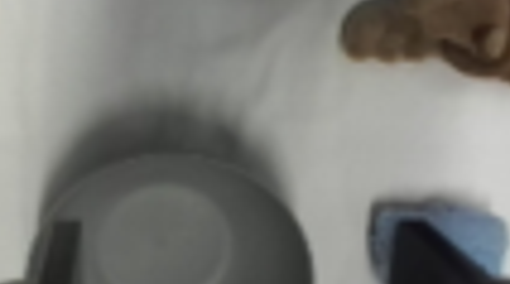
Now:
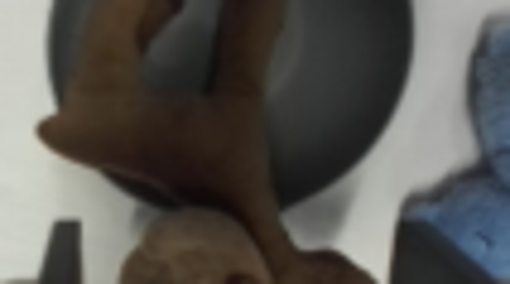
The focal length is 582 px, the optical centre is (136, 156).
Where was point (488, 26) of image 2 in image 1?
[375, 211]
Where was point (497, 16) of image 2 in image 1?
[381, 201]
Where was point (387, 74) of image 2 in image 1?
[299, 278]
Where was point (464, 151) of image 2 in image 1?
out of view
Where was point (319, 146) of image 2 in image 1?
out of view
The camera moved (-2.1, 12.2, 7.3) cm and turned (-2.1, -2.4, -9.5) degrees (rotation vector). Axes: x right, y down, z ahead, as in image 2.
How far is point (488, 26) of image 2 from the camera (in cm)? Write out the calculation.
Match in image 1: (375, 211)
Lens distortion: small
Corrected for the turn = (375, 211) rotated by (2.1, 2.4, 9.5) degrees = (392, 232)
Shift in y = 232 - 26 = 206 px
Pixels from centre = 232 - 156 = 76 px
Depth = (focal length * move down - pixels from centre * move ahead) / shift = (582 * 12.2 - 76 * 7.3) / 206 = (7100.4 - 554.8) / 206 = 6545.6 / 206 = 31.8 cm
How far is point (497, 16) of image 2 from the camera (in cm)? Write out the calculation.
Match in image 1: (381, 201)
Lens distortion: small
Corrected for the turn = (381, 201) rotated by (2.1, 2.4, 9.5) degrees = (400, 223)
Shift in y = 223 - 16 = 207 px
Pixels from centre = 223 - 156 = 67 px
Depth = (focal length * move down - pixels from centre * move ahead) / shift = (582 * 12.2 - 67 * 7.3) / 207 = (7100.4 - 489.1) / 207 = 6611.3 / 207 = 31.9 cm
